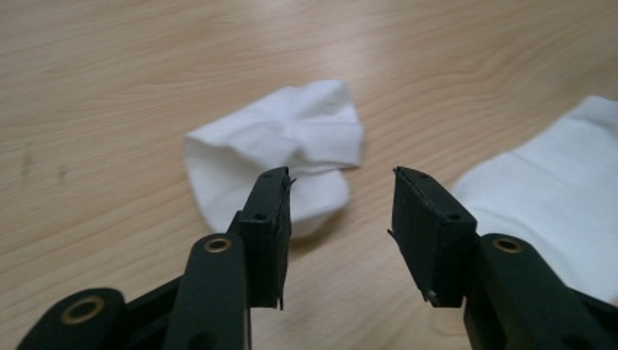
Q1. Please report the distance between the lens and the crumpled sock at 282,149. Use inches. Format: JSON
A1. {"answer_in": 6.3}

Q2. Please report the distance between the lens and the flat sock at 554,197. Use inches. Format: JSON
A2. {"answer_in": 6.7}

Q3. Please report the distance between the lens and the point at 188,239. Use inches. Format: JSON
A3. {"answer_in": 6.5}

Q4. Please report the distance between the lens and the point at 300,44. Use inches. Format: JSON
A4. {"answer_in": 10.4}

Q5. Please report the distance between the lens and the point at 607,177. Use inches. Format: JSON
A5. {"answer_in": 7.1}

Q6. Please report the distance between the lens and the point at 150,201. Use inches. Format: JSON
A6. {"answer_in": 7.0}

